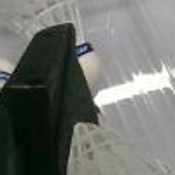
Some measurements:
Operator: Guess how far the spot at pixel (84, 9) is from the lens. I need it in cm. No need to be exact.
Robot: 26
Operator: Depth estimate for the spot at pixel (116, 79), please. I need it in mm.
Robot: 241
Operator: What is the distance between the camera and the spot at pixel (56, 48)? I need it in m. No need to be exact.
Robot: 0.10
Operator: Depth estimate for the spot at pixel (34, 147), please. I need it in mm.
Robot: 88
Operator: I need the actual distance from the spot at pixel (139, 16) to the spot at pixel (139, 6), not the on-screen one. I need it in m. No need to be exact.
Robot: 0.01
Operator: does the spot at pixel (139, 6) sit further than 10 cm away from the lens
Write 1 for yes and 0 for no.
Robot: 1
